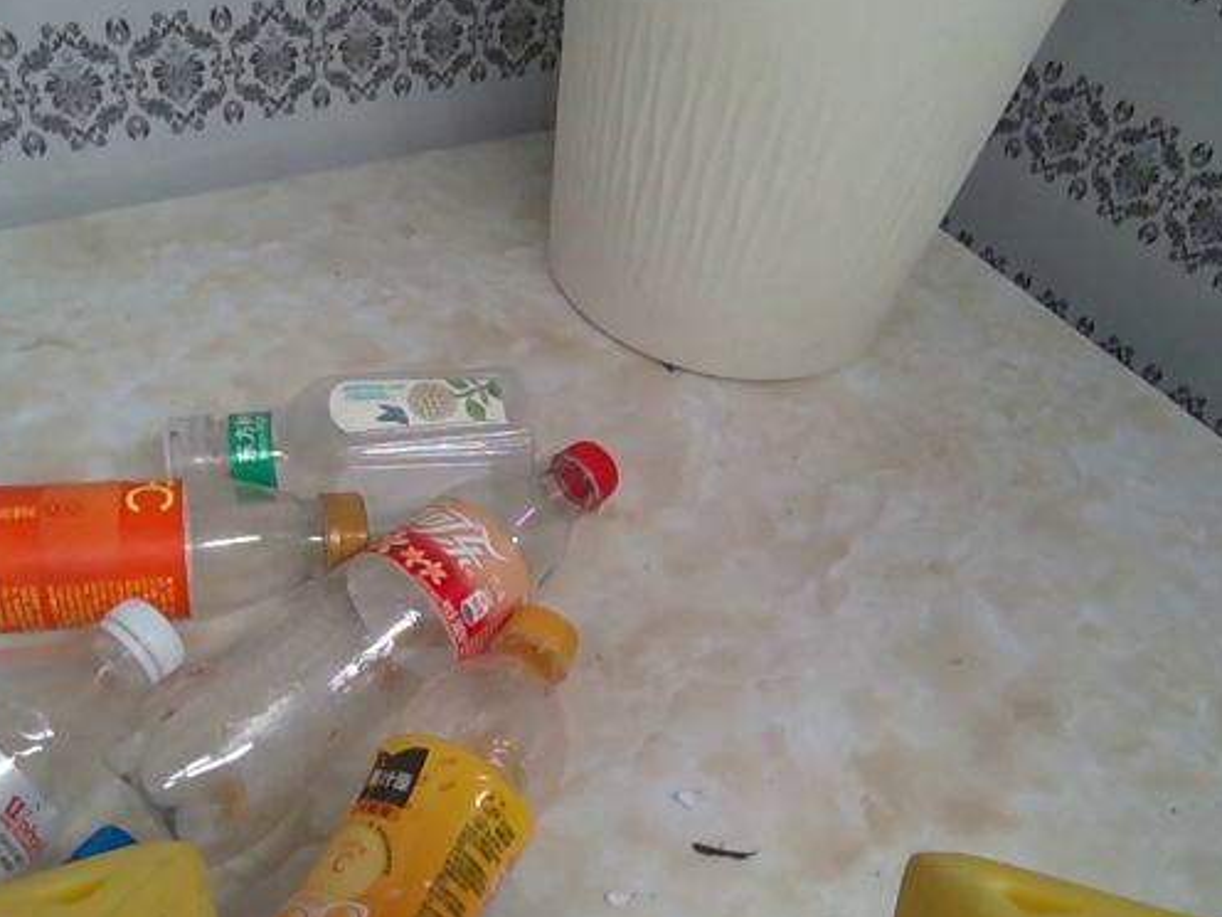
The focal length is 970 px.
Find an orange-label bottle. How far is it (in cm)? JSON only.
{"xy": [62, 548], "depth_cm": 36.0}
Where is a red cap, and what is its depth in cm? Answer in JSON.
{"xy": [582, 467], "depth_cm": 44.1}
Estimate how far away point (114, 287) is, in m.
0.547
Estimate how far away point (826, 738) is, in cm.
41.2
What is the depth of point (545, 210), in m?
0.655
